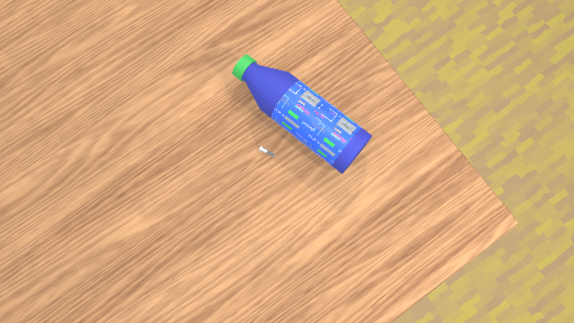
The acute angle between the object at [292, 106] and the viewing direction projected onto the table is 50 degrees.
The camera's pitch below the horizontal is 78 degrees.
